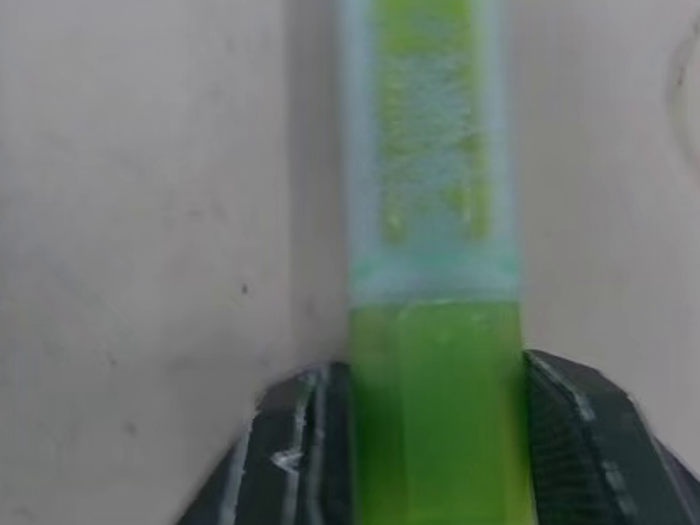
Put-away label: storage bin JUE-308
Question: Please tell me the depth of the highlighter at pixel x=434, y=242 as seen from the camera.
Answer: Estimated at 9.2 cm.

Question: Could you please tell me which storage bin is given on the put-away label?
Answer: The label gives storage bin JUE-308.

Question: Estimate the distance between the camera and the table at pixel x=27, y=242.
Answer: About 10.1 cm.

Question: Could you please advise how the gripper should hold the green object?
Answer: Gently, by its sides

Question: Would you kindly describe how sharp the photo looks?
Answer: The photo looks soft and somewhat blurry.

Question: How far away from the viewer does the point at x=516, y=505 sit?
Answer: 8.6 cm from the camera.

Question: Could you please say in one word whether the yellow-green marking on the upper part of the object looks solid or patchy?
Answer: Patchy

